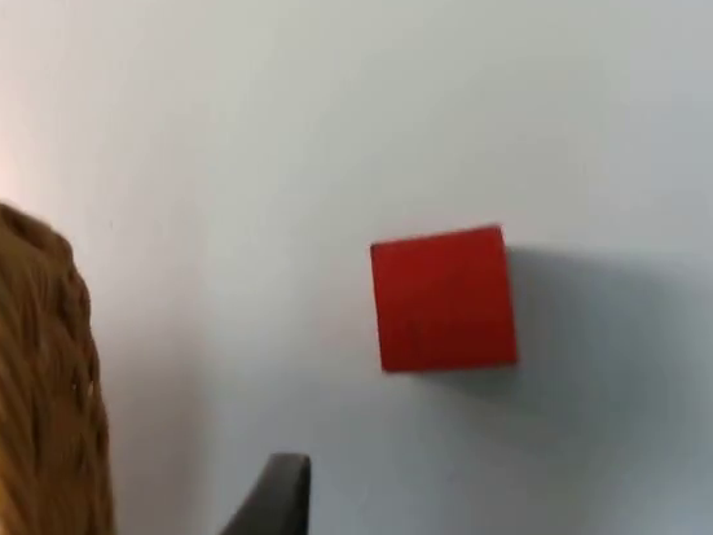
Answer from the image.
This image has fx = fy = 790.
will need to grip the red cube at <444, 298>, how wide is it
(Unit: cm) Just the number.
4.9
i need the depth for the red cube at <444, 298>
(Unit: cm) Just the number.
28.5
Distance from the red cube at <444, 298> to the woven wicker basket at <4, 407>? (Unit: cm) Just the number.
15.2
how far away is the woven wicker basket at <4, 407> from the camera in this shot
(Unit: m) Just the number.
0.197
